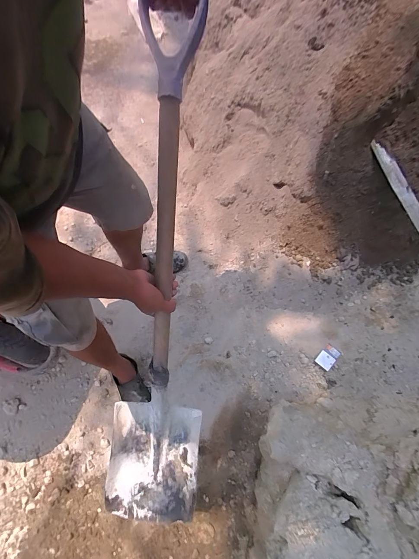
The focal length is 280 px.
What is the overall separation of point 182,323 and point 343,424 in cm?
62.9

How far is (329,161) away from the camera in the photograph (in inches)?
41.72

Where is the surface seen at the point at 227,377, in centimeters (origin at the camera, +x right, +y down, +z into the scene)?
(6.5, 38.3, 101.3)

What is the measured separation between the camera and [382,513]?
54.7cm

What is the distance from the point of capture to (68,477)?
0.846 meters

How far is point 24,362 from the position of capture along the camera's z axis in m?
0.802

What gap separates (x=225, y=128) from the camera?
1128 mm

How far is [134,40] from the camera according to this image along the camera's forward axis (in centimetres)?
157.5

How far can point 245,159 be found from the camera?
44.16 inches

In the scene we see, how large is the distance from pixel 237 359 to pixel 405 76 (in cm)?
102.1

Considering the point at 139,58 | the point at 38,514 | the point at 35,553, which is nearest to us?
the point at 35,553

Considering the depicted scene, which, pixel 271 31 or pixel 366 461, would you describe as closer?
pixel 366 461

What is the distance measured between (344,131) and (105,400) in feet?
4.165

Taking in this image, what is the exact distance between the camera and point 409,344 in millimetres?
1029

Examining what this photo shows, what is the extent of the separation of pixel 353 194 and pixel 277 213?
10.54 inches

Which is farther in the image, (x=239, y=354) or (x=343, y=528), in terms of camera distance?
(x=239, y=354)

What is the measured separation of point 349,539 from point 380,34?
54.00 inches

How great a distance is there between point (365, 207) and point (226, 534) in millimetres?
1213

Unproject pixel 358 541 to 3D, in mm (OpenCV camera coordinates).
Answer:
(332, 588, 568)

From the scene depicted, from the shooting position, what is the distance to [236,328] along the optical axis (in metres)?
1.069

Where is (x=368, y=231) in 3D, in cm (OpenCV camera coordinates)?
(60.9, -17.0, 111.6)

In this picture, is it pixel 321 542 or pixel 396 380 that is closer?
pixel 321 542

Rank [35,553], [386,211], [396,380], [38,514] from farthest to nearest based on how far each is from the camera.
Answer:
[386,211]
[396,380]
[38,514]
[35,553]
